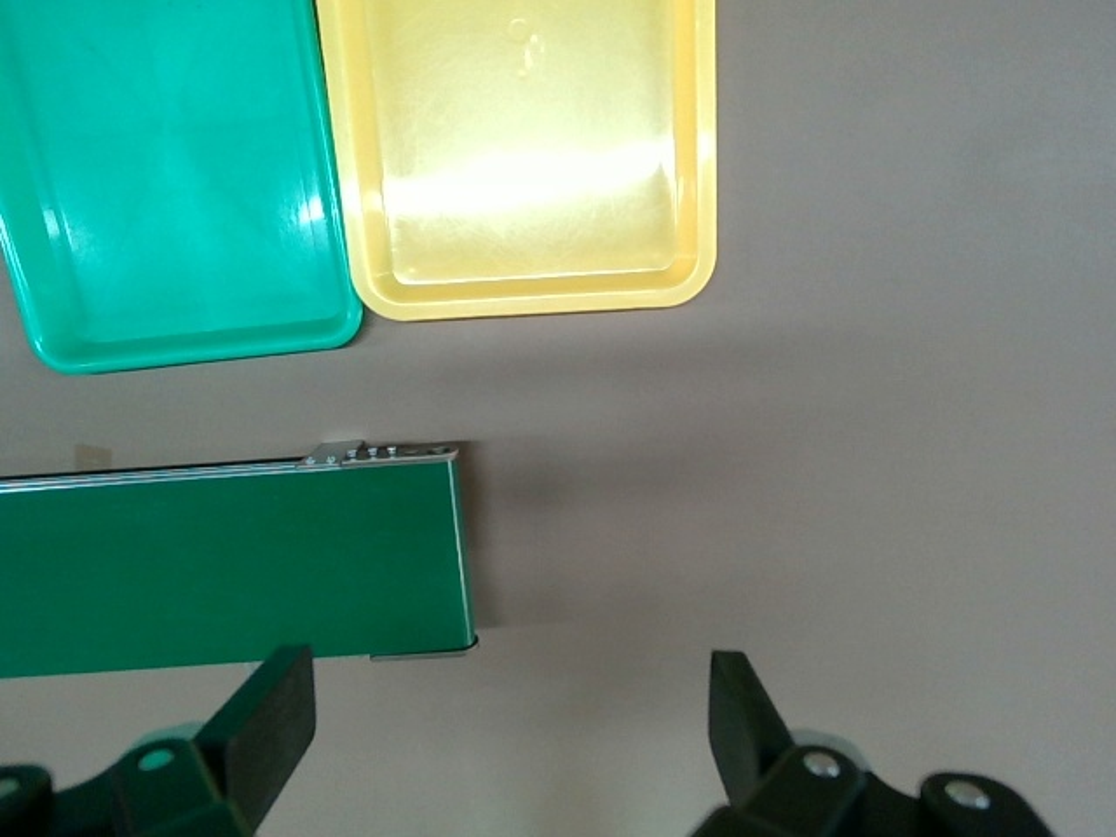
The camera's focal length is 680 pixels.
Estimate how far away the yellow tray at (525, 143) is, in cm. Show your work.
Physical size ~ 26.4 cm
Opposite edges: (337, 160), (714, 156)
Apparent size = sqrt((714 - 337)**2 + (160 - 156)**2) = 377 px
Depth = focal length * physical size / apparent size = 680 * 26.4 / 377 = 47.6 cm
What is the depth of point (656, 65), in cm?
47.8
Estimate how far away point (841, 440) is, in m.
0.55
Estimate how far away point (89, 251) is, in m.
0.51
